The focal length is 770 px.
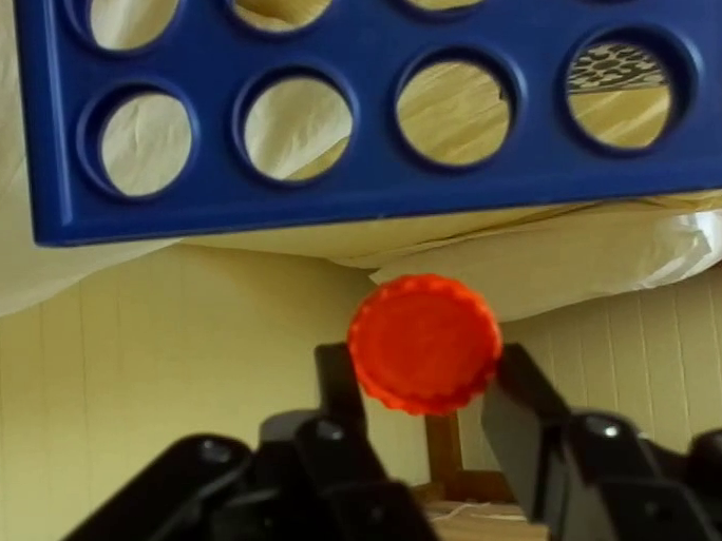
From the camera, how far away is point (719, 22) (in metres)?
0.167

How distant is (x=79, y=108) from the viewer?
16.9 centimetres

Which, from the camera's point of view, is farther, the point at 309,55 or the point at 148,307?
the point at 148,307

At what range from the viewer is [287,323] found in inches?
71.68

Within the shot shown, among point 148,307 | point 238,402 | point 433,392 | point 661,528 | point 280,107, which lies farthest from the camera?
point 238,402

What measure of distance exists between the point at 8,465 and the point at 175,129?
103.7 cm

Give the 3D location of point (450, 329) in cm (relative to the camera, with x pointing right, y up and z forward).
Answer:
(1.8, -1.2, 15.9)

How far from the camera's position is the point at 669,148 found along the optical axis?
0.167 metres

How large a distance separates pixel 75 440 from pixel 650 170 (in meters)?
1.417

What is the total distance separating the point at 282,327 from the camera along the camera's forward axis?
71.18 inches

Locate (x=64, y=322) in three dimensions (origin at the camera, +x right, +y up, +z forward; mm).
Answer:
(-562, -98, 1421)

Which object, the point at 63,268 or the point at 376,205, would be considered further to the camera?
the point at 63,268

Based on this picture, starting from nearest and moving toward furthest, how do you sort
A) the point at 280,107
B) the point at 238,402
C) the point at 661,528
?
1. the point at 661,528
2. the point at 280,107
3. the point at 238,402

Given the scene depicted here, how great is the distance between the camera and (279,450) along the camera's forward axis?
0.422ft

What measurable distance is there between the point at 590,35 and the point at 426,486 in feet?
6.820

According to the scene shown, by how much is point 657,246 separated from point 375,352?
1.375m

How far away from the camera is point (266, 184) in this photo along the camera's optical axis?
16.8cm

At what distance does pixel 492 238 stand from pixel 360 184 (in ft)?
4.639

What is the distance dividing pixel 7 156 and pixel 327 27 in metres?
0.340

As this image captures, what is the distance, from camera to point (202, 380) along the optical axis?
162.3 centimetres

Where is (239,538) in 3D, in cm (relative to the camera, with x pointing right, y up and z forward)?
(-1.9, -4.1, 11.6)

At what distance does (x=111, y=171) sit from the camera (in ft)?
1.607
